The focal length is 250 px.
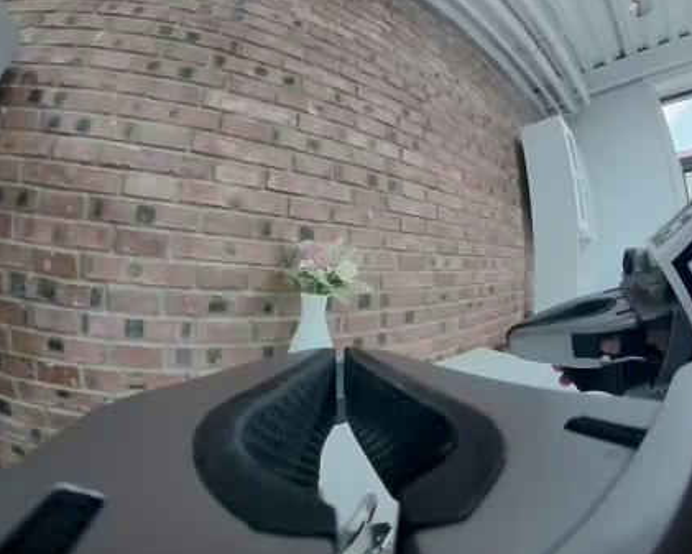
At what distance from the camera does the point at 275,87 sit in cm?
53.5

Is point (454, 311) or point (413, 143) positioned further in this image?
point (454, 311)

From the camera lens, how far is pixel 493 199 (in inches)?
44.31

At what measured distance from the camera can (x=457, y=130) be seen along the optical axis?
959 mm

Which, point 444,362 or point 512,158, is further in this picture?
point 512,158

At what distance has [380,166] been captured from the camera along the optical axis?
28.85 inches

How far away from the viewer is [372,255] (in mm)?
734

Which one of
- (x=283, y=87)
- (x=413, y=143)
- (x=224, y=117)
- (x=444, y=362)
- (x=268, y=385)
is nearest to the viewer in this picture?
(x=268, y=385)

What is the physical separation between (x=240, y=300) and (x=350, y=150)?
0.52 m

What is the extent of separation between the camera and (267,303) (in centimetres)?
58.3

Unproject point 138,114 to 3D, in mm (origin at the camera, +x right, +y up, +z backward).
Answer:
(-473, 344, -380)

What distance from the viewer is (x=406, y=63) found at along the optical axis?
31.00 inches

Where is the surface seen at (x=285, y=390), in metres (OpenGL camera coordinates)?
(-0.019, -0.037, -0.077)

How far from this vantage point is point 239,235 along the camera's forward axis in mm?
535

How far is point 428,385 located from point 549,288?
159.8 centimetres

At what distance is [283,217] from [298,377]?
0.55 m

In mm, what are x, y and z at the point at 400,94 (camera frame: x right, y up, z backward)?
(213, 682, -769)

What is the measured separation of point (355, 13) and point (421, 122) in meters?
0.53

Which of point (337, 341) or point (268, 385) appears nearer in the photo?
point (268, 385)

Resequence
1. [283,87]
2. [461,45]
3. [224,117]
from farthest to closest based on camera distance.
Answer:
[461,45] > [283,87] > [224,117]

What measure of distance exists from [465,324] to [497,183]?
0.77 m

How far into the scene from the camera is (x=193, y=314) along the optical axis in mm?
498

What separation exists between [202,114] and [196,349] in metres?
0.55
